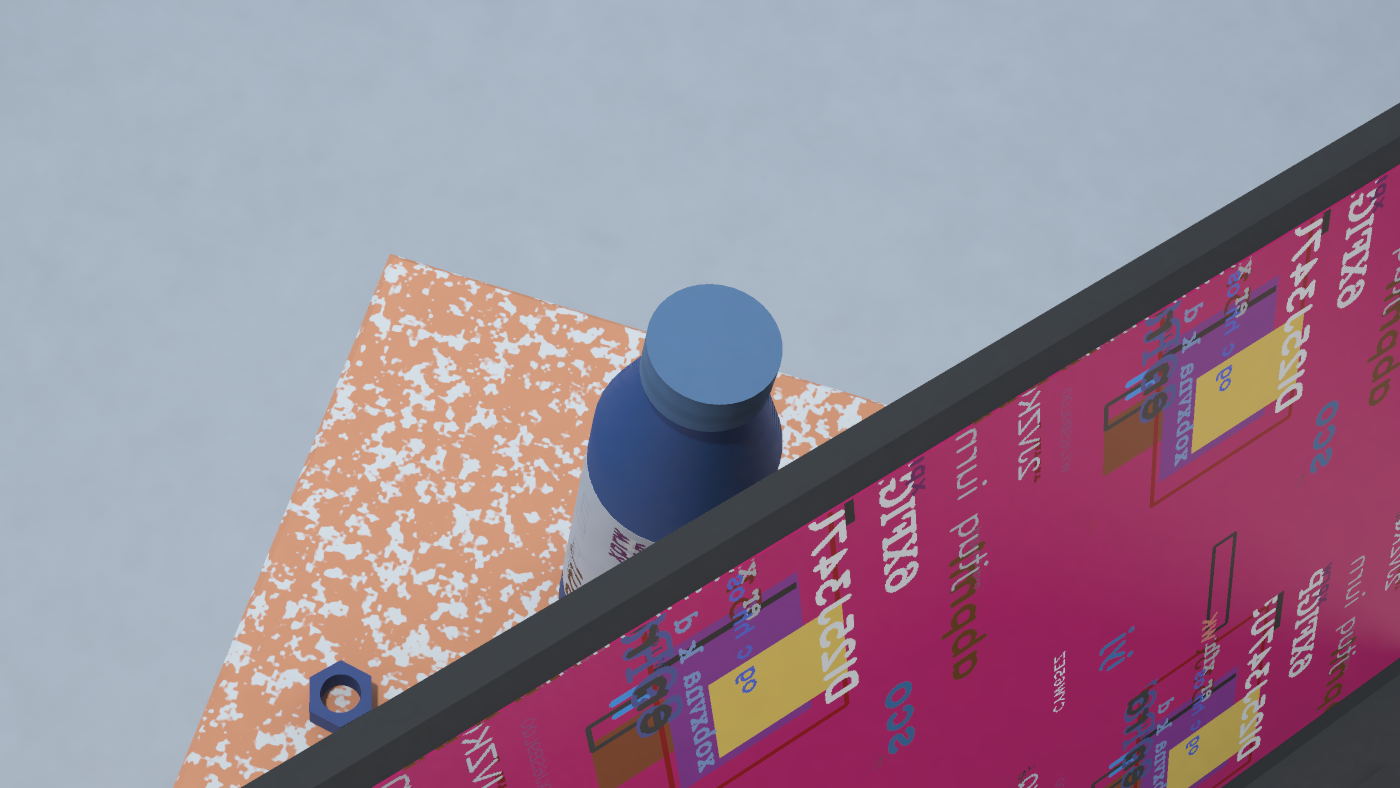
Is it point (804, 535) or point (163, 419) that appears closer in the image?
point (804, 535)

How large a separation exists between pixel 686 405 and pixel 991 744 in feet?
0.34

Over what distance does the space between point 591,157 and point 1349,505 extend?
131.4 cm

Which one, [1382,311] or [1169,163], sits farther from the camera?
[1169,163]

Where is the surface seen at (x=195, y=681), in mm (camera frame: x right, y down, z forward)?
(-362, 206, 1539)

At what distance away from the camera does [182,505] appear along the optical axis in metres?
1.60

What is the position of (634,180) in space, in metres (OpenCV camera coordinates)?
(-0.055, -0.178, 1.791)

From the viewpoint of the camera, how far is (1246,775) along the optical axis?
1.885 ft

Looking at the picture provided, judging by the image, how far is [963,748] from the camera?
1.558 ft

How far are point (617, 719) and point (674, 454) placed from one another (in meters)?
0.10

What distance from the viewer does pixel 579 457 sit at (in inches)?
24.04

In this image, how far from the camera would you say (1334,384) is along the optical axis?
48.8cm

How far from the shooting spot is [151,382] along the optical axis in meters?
1.64

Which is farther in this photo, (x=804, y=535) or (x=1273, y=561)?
(x=1273, y=561)

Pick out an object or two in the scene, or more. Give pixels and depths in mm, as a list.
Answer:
- bottle (677, 428): 475 mm

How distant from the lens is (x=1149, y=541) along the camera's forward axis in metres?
0.48

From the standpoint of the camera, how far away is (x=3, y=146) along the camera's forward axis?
5.654ft

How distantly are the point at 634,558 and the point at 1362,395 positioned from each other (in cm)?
20.5
